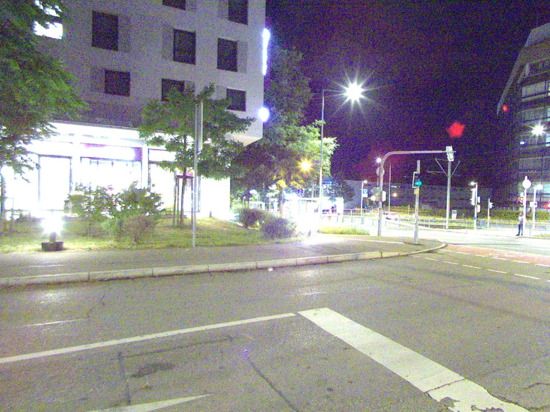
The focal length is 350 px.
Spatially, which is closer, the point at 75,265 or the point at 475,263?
the point at 75,265

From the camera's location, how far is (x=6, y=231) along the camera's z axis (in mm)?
10677

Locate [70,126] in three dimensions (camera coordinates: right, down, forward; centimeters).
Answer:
(-963, -362, 1754)

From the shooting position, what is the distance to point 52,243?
846 cm

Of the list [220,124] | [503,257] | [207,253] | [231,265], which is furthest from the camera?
[220,124]

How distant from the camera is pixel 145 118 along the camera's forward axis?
14.1 metres

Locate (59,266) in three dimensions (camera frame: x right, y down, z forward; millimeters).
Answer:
(-3919, 1072, 6798)

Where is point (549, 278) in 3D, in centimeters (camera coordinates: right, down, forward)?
(583, 149, 705)

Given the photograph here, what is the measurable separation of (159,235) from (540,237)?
21055 millimetres

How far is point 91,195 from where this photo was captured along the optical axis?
37.1ft

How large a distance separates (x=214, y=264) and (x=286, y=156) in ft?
77.2

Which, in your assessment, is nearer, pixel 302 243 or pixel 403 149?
pixel 302 243

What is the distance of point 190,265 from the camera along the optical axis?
7.38 meters

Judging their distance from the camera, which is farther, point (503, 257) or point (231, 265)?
point (503, 257)

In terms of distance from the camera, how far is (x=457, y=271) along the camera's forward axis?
25.5ft

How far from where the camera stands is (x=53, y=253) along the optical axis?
7857 millimetres

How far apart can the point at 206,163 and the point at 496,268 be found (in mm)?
9958

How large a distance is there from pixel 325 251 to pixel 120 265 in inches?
198

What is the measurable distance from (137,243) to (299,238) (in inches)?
201

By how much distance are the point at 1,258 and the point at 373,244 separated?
9.72 m

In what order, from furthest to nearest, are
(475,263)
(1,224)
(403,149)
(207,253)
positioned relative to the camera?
(403,149), (1,224), (475,263), (207,253)

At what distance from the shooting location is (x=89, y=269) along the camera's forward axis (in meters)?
6.66

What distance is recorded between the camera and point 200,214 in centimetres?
1773
